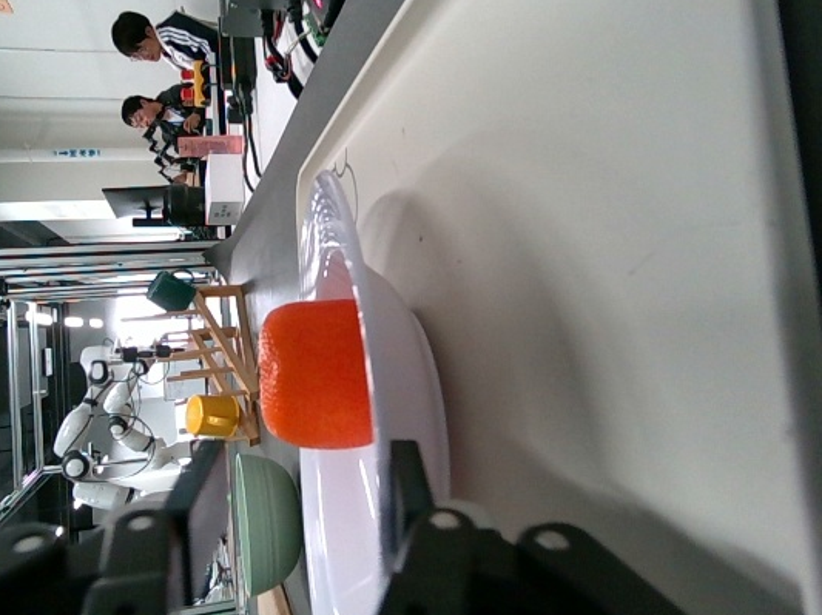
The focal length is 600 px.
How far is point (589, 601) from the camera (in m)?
0.092
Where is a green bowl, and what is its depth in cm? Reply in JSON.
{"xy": [269, 506], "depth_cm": 55.6}
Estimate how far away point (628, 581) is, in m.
0.097
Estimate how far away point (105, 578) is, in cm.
10.0
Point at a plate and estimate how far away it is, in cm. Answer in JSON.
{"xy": [340, 480], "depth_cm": 33.0}
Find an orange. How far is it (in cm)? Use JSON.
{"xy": [313, 359], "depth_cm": 23.6}
